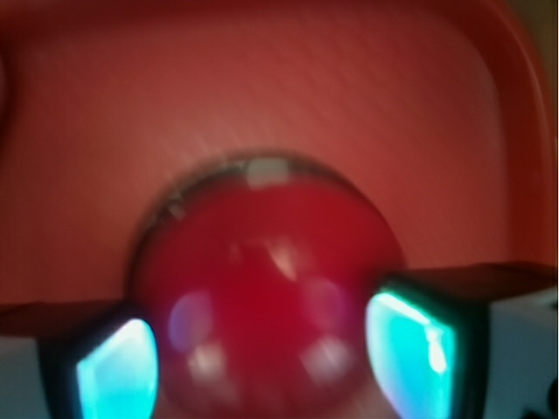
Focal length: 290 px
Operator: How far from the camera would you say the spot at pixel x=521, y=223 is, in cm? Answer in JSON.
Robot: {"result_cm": 10.5}
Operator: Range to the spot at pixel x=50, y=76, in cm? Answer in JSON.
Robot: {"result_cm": 8.2}
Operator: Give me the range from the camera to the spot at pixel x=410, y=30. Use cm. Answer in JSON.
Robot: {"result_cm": 10.0}
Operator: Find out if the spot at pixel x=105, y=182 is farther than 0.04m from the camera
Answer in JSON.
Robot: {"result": true}
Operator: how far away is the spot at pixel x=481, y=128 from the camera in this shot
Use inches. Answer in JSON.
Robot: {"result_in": 4.2}
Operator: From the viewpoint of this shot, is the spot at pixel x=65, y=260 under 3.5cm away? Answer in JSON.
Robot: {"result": false}
